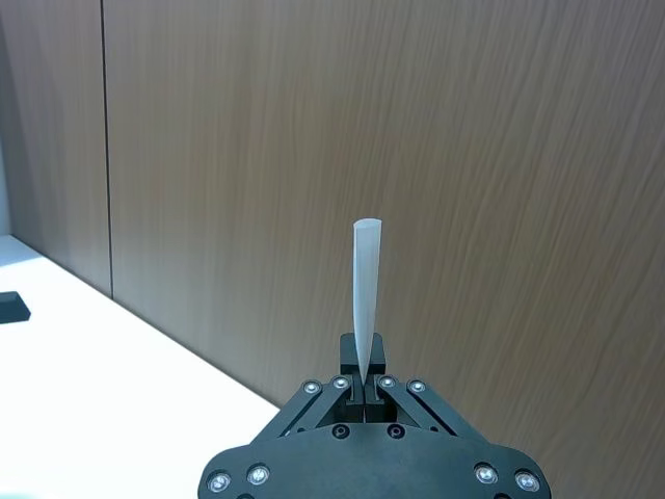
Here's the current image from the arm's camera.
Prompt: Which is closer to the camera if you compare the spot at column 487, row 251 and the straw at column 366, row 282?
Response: The straw at column 366, row 282.

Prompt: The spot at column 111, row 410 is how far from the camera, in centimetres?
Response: Approximately 45.9 centimetres.

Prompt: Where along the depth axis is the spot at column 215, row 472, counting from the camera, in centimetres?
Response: Approximately 10.6 centimetres.

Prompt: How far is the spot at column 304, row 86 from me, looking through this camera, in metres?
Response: Approximately 0.383 metres.

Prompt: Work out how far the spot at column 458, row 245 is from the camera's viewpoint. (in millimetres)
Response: Approximately 340 millimetres.

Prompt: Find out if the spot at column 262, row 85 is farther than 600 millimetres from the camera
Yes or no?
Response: No.

